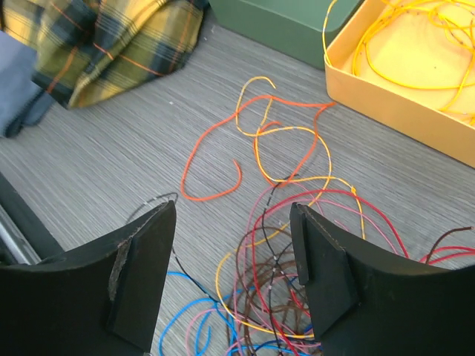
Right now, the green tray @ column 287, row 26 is 22.8 centimeters from the gripper tips.
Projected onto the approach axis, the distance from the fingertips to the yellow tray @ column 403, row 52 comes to 20.9 centimeters.
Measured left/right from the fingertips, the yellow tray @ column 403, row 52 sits 17.2 centimeters right.
